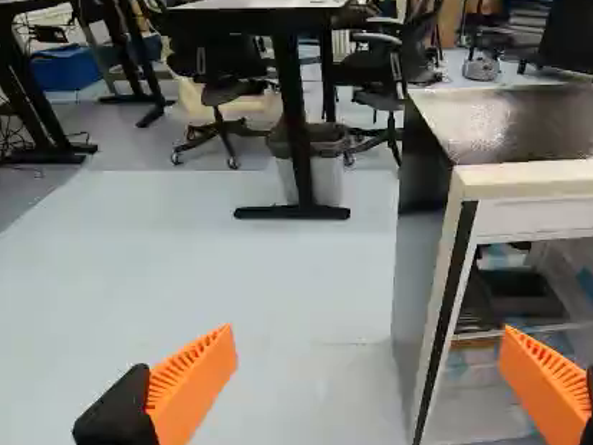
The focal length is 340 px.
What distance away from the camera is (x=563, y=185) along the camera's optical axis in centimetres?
35.2

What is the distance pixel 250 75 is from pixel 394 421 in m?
1.820

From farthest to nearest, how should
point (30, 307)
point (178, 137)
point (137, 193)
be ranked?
point (178, 137)
point (137, 193)
point (30, 307)

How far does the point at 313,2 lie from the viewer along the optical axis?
1.088 metres

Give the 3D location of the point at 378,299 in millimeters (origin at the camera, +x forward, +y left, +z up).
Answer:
(1231, -304, -288)

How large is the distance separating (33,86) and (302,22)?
6.784ft

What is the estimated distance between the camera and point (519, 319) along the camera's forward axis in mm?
647

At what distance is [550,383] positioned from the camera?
4.35 inches

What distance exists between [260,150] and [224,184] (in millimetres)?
463

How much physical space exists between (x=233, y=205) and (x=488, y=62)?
3.302 metres

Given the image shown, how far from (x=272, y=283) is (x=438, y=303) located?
3.101ft

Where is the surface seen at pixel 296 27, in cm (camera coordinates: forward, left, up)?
(100.6, -0.9, 52.5)

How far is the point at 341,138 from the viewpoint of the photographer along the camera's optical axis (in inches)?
63.30

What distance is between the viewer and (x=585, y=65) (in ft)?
10.430

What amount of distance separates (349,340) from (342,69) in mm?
1461

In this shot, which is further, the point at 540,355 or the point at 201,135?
the point at 201,135

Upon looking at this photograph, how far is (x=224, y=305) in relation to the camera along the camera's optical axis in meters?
1.333

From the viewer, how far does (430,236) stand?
527 mm

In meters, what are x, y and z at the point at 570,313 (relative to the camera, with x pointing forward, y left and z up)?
(0.693, -0.656, -0.216)

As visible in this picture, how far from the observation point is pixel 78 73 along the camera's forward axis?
14.446ft

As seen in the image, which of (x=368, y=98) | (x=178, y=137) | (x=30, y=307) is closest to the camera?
(x=30, y=307)

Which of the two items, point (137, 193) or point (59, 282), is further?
point (137, 193)

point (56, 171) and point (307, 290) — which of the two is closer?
point (307, 290)
